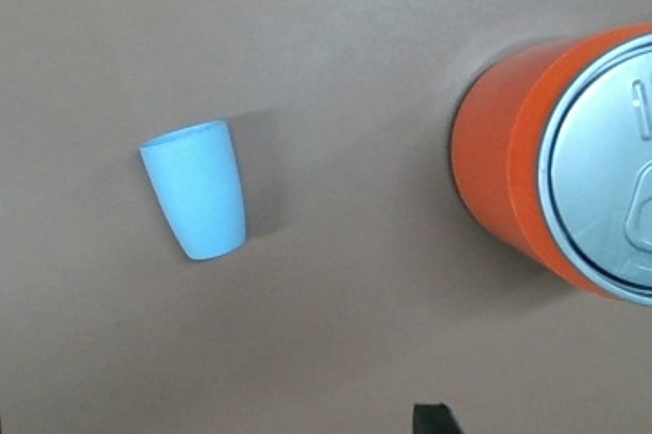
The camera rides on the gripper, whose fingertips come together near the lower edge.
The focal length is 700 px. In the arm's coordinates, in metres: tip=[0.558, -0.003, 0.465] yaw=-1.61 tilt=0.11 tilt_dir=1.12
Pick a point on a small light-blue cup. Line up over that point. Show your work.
Small light-blue cup: at (197, 189)
Spot straight below the gripper: (288, 191)
Offset right in the picture ≈ -0.070 m
Offset up in the picture ≈ 0.008 m
Picture right, in the arm's axes = (cos(yaw), sin(yaw)) = (cos(-1.61), sin(-1.61)) = (-0.039, -0.999)
Picture up, in the arm's axes = (-sin(yaw), cos(yaw)) = (0.999, -0.039)
Move = offset right · picture right + offset up · picture up = -0.070 · (-0.039, -0.999) + 0.008 · (0.999, -0.039) = (0.011, 0.070) m
New position = tip + move = (0.558, -0.003) + (0.011, 0.070) = (0.569, 0.067) m
Distance to move = √(0.011² + 0.070²) = 0.071 m
Lined up before moving (within 0.02 m)? 0.071 ≥ 0.02, so no
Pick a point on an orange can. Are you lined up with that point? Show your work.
Orange can: at (627, 161)
Spot straight below the gripper: (288, 191)
Offset right in the picture ≈ 0.209 m
Offset up in the picture ≈ 0.040 m
Picture right, in the arm's axes = (cos(yaw), sin(yaw)) = (cos(-1.61), sin(-1.61)) = (-0.039, -0.999)
Picture up, in the arm's axes = (-sin(yaw), cos(yaw)) = (0.999, -0.039)
Move = offset right · picture right + offset up · picture up = 0.209 · (-0.039, -0.999) + 0.040 · (0.999, -0.039) = (0.032, -0.210) m
New position = tip + move = (0.558, -0.003) + (0.032, -0.210) = (0.590, -0.213) m
Distance to move = √(0.032² + (-0.210)²) = 0.212 m
Lined up (within 0.02 m)? 0.212 ≥ 0.02, so no
